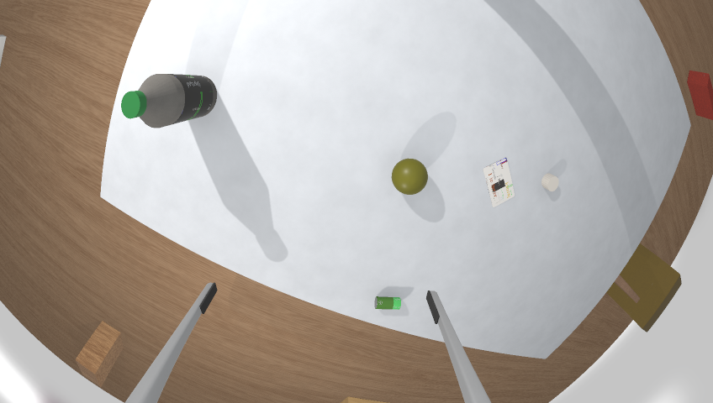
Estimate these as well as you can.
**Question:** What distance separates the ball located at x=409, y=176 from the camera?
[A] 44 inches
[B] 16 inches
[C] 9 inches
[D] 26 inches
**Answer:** B

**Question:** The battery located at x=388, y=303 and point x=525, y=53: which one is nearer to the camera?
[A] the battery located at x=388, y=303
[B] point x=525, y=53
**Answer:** B

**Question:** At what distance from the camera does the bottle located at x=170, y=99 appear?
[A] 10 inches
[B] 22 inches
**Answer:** A

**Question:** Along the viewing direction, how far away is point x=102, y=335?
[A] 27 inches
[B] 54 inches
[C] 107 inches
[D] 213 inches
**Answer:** B

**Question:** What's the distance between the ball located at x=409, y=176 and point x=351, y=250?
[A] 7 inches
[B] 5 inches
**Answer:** A

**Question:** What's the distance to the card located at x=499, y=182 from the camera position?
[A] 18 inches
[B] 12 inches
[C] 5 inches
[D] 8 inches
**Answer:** A

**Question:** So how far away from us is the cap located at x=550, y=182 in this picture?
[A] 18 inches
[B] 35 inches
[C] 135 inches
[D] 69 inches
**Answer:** A

